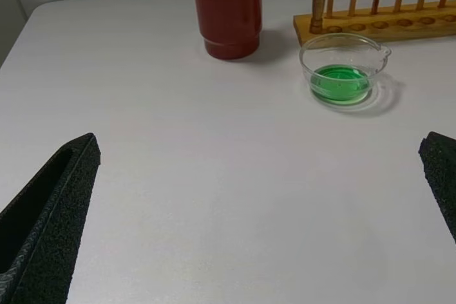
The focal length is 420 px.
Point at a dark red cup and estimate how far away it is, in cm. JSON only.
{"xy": [229, 8], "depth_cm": 45.4}
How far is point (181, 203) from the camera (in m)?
0.358
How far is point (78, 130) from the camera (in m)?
0.432
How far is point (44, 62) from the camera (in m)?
0.529
